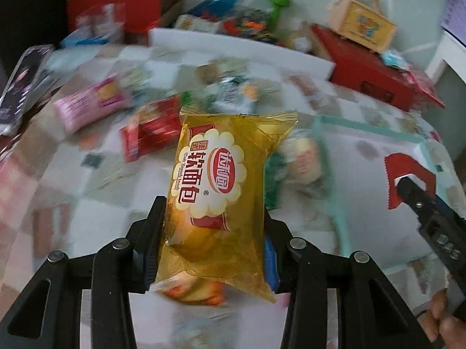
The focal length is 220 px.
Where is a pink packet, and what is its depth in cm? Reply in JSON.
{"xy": [80, 110], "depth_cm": 25.3}
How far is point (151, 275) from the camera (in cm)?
6.9
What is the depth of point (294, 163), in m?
0.219
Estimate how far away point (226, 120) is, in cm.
11.0
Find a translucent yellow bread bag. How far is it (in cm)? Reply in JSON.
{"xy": [214, 212], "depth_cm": 8.8}
